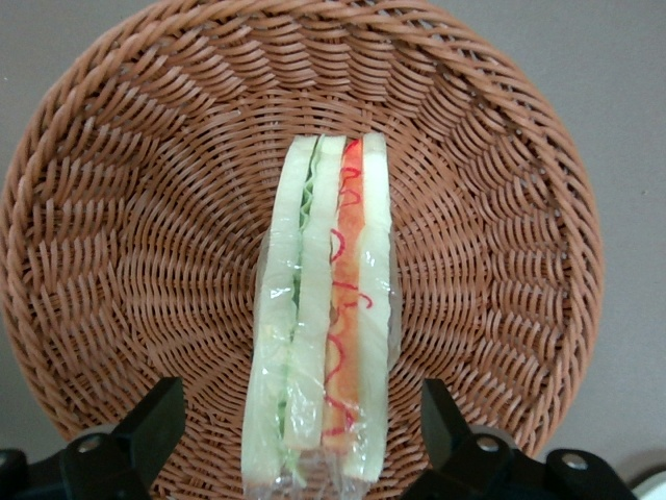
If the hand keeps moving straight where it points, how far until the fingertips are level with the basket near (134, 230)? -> ~81mm.
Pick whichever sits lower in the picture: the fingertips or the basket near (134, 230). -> The fingertips.
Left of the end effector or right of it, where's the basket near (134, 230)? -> Left.
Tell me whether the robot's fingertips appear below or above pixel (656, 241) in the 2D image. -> Below.
